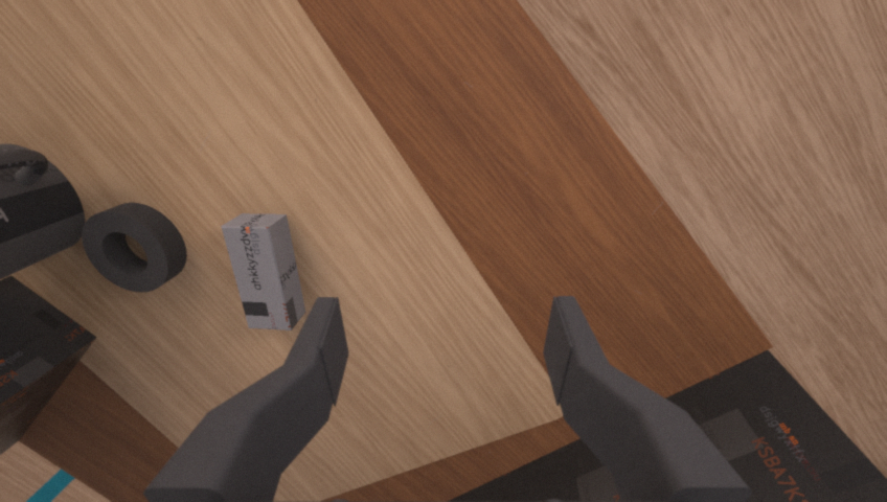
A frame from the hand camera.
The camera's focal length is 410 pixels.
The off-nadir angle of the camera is 26 degrees.
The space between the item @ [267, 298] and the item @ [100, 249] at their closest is 2.0 inches.
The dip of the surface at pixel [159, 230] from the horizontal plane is 90 degrees.
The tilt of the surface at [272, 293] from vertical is 90 degrees.
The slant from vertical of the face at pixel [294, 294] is 0 degrees.
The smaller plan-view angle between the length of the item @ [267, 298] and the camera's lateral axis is 89 degrees.
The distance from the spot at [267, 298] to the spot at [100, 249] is 4.7 inches.
